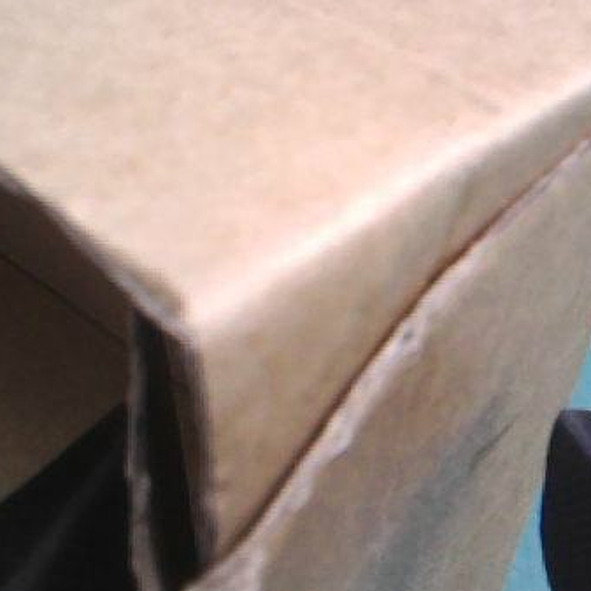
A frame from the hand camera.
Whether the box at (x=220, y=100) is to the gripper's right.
no

